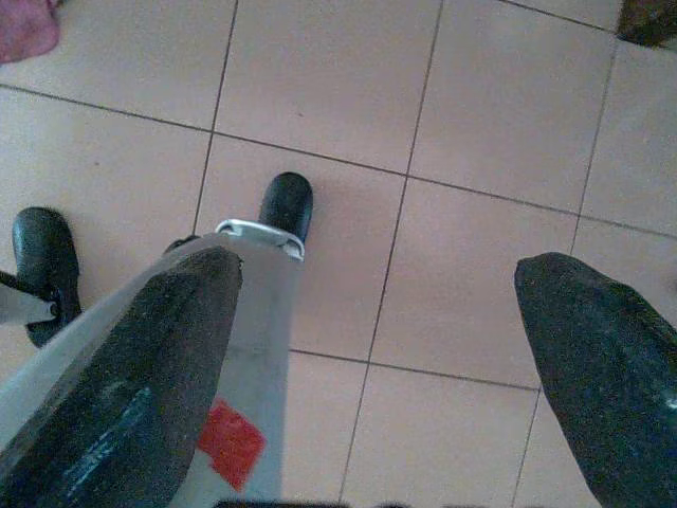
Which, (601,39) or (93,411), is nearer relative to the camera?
(93,411)

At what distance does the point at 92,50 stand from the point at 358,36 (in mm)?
362

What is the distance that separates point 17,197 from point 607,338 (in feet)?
2.314

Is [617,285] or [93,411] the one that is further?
[617,285]

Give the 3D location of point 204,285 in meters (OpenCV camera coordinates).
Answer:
(-0.024, 0.008, 0.080)

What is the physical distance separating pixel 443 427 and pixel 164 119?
0.627m

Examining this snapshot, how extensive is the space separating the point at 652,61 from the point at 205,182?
0.698 m

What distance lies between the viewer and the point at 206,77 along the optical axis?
594mm

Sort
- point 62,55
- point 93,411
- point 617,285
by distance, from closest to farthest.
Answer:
point 93,411 < point 617,285 < point 62,55

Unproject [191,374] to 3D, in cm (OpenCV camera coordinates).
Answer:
(-2.4, 2.3, 7.3)

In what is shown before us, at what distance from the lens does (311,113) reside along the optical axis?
0.611 metres

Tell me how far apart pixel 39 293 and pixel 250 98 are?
0.392 meters

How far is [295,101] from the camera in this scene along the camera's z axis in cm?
60.7

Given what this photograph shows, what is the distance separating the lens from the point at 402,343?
65.9 cm

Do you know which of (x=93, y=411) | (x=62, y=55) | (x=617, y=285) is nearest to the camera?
(x=93, y=411)

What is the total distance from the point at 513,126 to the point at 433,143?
0.128 meters

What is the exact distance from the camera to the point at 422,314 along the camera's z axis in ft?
2.156

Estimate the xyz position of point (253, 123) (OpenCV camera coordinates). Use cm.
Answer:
(-11.5, -16.8, 60.4)

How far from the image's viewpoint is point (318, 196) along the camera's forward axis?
62.2cm

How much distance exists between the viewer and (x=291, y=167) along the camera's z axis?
0.614 m

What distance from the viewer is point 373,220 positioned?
0.634m

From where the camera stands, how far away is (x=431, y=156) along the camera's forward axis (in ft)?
2.081

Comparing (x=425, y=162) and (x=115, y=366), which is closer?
(x=115, y=366)
